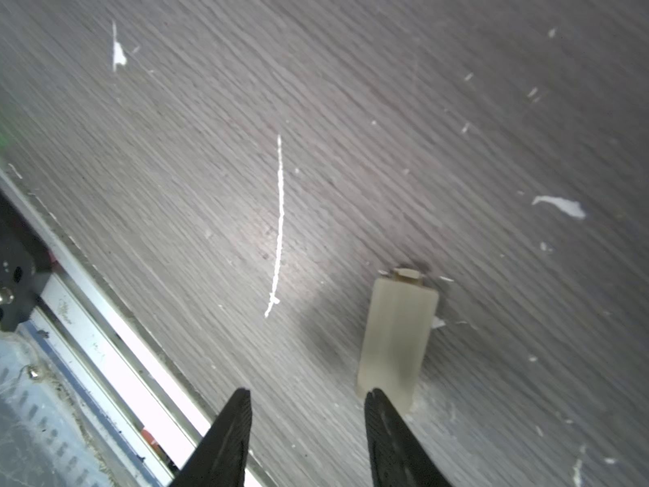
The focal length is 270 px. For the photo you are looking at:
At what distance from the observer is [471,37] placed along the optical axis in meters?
0.101

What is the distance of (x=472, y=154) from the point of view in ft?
0.344

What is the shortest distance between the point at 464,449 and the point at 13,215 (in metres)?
0.275

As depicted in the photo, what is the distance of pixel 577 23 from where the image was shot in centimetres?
9.4

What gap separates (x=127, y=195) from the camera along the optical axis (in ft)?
0.467

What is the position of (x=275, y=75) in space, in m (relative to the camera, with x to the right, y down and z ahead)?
(-0.022, -0.068, 0.117)

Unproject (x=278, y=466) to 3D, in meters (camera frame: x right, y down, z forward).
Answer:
(-0.025, 0.110, 0.140)

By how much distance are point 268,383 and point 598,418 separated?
0.134m

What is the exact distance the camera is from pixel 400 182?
0.111 metres

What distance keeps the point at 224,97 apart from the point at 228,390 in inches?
5.42

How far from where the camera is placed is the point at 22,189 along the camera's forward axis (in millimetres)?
161

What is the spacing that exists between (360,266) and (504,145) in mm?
67

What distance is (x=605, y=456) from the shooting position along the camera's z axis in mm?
107

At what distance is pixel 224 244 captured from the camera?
5.22 inches

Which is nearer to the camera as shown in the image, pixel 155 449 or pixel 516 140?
pixel 516 140

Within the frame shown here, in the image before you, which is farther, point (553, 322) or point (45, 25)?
point (45, 25)

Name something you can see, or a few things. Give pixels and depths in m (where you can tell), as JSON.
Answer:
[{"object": "pale battery cover", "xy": [397, 337], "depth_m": 0.116}, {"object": "thin white strand", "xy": [279, 227]}]

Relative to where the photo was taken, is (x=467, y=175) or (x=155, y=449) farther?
(x=155, y=449)
